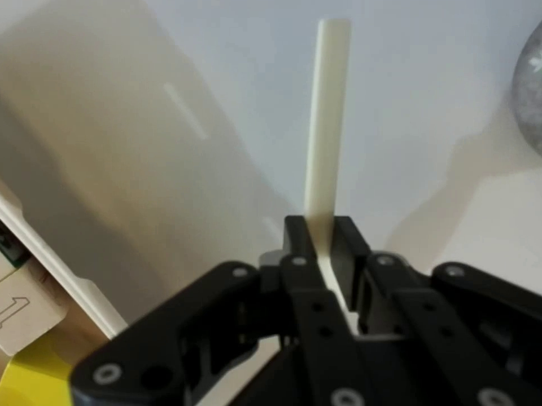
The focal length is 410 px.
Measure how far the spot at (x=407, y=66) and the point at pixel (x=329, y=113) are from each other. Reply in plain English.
Estimated: 88 mm.
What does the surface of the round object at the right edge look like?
Grey with a small white mark
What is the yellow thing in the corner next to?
It is next to a whitish block-like object with a marking on it.
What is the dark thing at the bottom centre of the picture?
It is a black robot gripper with jointed parts and screws.
